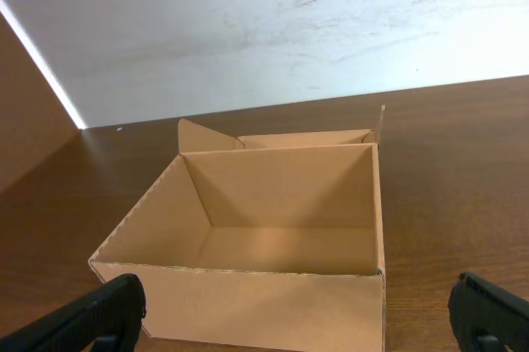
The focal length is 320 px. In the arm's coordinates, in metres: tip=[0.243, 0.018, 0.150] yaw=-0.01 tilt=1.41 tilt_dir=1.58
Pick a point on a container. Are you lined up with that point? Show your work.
Container: at (244, 299)
Where the gripper would land, going straight down: below the picture
Gap right in the picture: about -0.053 m
Gap up in the picture: about 0.063 m
Picture right, in the arm's axes = (cos(yaw), sin(yaw)) = (cos(-0.01), sin(-0.01)) = (1.000, -0.010)
Picture up, in the arm's axes = (-sin(yaw), cos(yaw)) = (0.010, 1.000)
Move = gap right * picture right + gap up * picture up = -0.053 * (1.000, -0.010) + 0.063 * (0.010, 1.000) = (-0.052, 0.064) m
Goal = tip + move = (0.243, 0.018) + (-0.052, 0.064) = (0.191, 0.082) m
Length of the move = sqrt((-0.052)^2 + 0.064^2) = 0.082 m
Lined up (within 0.02 m)? 0.082 >= 0.02, so no
